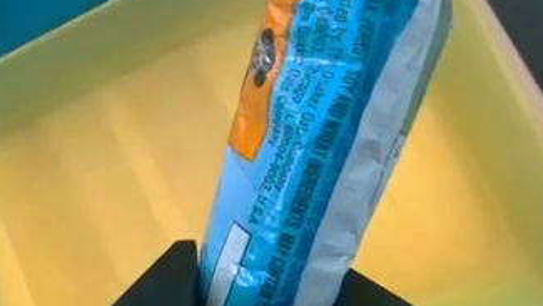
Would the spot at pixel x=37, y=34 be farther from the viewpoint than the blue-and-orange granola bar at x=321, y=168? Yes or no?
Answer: Yes
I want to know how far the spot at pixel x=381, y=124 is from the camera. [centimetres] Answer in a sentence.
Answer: The spot at pixel x=381, y=124 appears at a camera distance of 7.6 centimetres.
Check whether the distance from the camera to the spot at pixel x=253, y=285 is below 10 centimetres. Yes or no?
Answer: Yes
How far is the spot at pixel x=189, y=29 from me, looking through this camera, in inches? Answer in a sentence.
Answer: The range from the camera to the spot at pixel x=189, y=29 is 11.2 inches.
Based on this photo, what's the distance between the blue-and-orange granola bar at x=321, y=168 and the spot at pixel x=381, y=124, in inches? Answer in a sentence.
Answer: Between the blue-and-orange granola bar at x=321, y=168 and the spot at pixel x=381, y=124, the distance is 0.4 inches.
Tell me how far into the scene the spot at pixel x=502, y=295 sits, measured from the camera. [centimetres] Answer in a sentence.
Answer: Seen from the camera, the spot at pixel x=502, y=295 lies at a depth of 25.4 centimetres.
